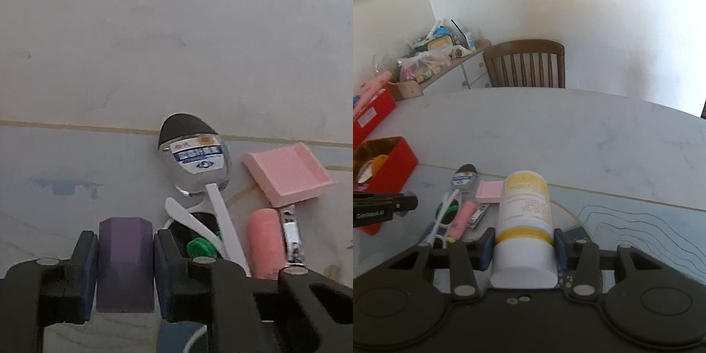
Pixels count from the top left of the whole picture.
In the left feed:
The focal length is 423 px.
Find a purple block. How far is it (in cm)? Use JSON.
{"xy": [124, 264], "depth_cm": 12.2}
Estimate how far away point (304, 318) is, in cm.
7.3
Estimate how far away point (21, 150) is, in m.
0.24
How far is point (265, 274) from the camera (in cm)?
19.2
